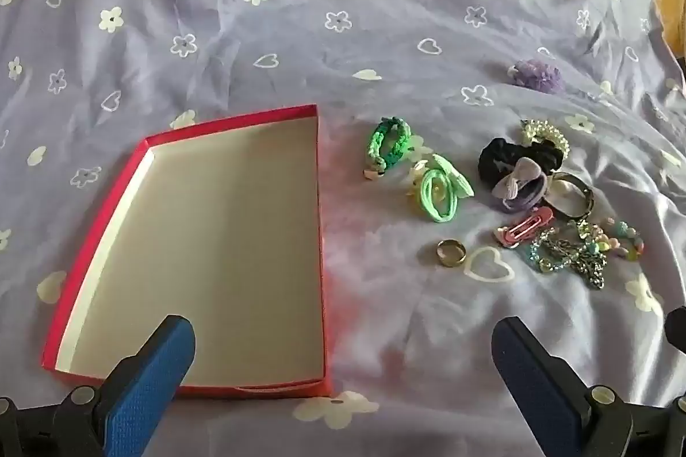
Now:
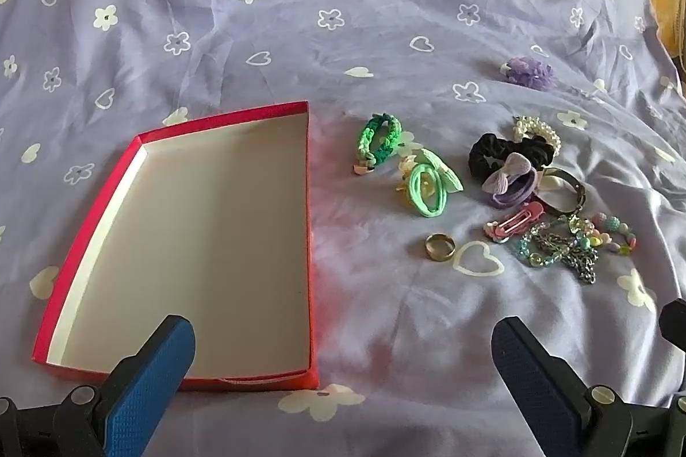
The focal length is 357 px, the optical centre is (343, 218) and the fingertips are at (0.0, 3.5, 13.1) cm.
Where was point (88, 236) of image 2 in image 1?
[96, 240]
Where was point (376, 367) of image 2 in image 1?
[389, 374]
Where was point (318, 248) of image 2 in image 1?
[330, 255]
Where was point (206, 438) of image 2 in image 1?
[222, 446]
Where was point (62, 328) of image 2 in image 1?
[71, 334]
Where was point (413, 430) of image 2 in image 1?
[427, 437]
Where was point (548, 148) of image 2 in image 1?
[557, 152]
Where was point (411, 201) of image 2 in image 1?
[422, 206]
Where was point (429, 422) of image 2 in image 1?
[443, 429]
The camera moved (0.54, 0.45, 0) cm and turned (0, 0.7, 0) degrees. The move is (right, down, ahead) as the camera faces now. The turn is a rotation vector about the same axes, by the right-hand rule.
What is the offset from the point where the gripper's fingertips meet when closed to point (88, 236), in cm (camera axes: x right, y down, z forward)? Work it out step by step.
Same point in image 1: (96, 240)
Lens distortion: too large to triangulate
Estimated depth ~ 26.1 cm
Right of the camera ~ -22.9 cm
Down from the camera ~ 1.6 cm
From the fingertips = (right, down, depth) - fingertips = (-22.9, 1.6, 26.1) - (0.0, 3.5, 13.1) = (-22.9, -1.9, 13.0) cm
Would closing now pinch that exact spot? no
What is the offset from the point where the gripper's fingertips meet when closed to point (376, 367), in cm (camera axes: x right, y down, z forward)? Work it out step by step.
Same point in image 1: (389, 374)
Lens distortion: small
Corrected for the turn = (389, 374) rotated by (0, -0.7, 0) degrees = (385, 374)
Parallax in x = 385 - 376 = 9 px, too small to triangulate
Estimated depth ~ 19.0 cm
Right of the camera ~ 1.9 cm
Down from the camera ~ 8.4 cm
From the fingertips = (right, down, depth) - fingertips = (1.9, 8.4, 19.0) - (0.0, 3.5, 13.1) = (1.9, 4.9, 5.9) cm
Would closing now pinch that exact spot? no
